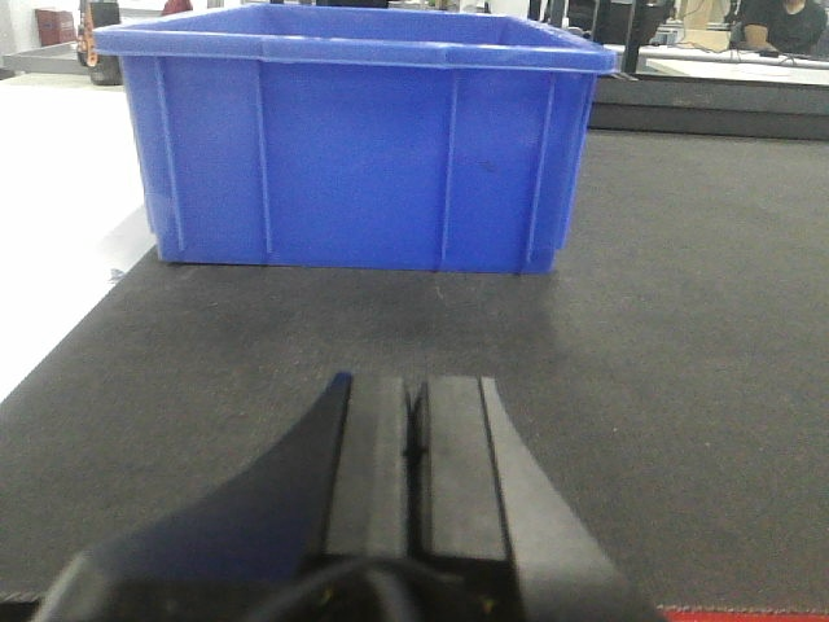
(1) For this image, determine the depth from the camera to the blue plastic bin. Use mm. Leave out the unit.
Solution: 450
